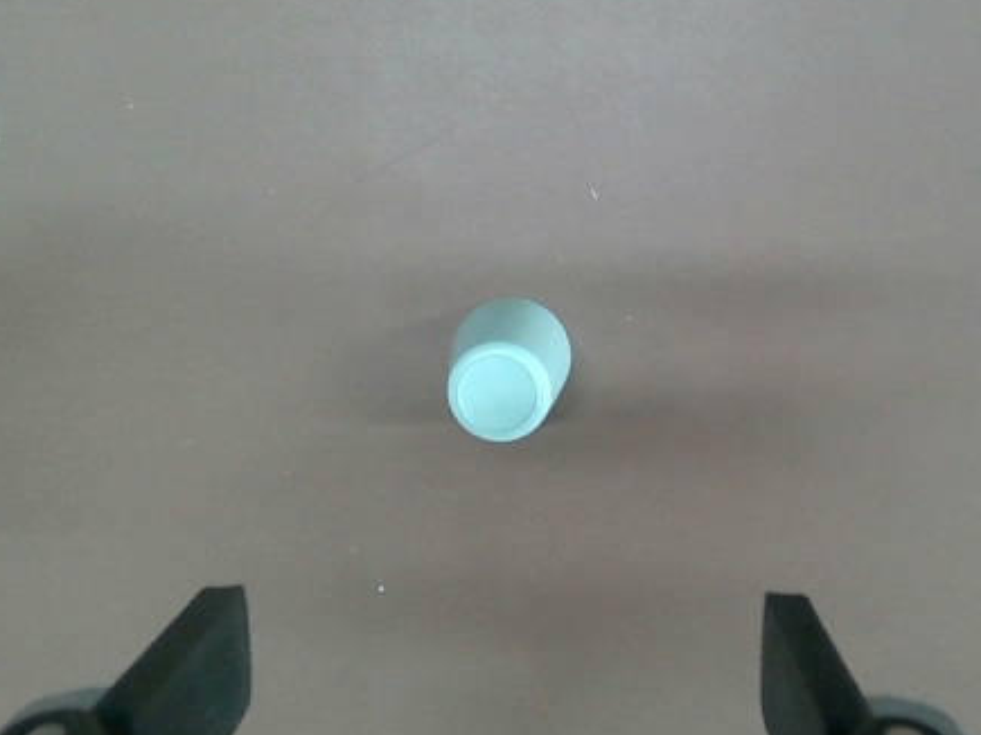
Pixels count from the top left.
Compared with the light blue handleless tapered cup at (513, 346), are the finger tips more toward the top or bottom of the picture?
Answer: bottom
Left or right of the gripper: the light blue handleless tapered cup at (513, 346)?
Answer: left
